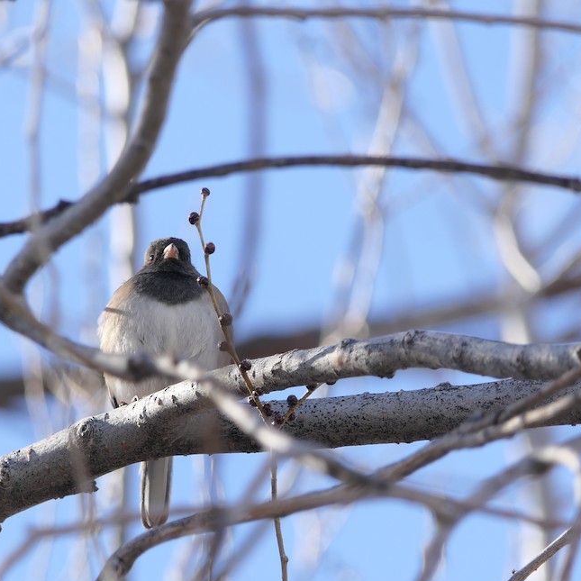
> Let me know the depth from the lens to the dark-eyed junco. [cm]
I'd say 86.3 cm.
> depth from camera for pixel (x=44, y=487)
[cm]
Approximately 63.1 cm.
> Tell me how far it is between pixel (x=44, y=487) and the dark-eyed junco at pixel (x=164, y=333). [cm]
Close to 24.4 cm.
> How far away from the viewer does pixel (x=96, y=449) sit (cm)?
Depth: 62.8 cm.
